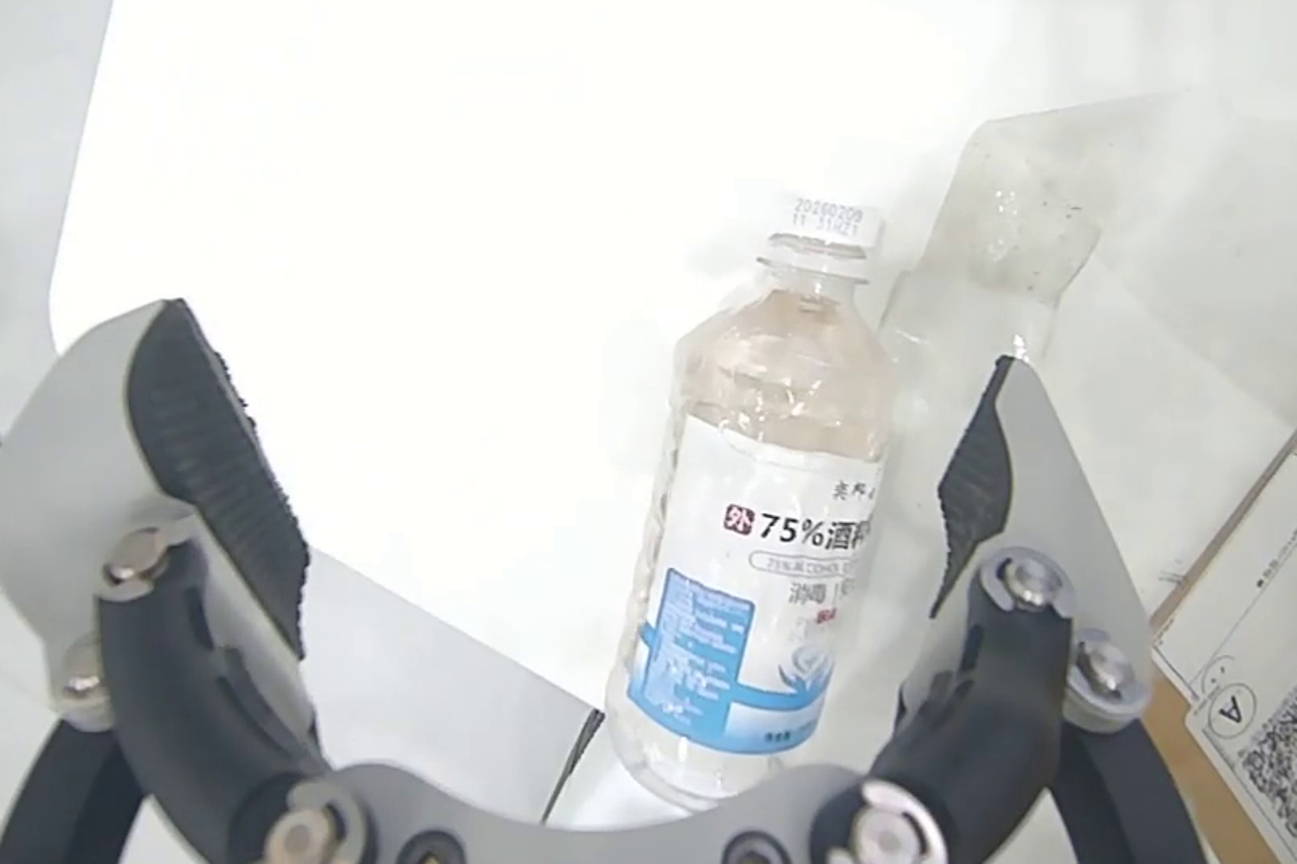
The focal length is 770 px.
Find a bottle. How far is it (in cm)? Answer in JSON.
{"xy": [784, 393], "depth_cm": 19.6}
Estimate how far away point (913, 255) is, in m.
0.239
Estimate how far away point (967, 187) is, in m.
0.231
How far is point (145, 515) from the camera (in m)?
0.080
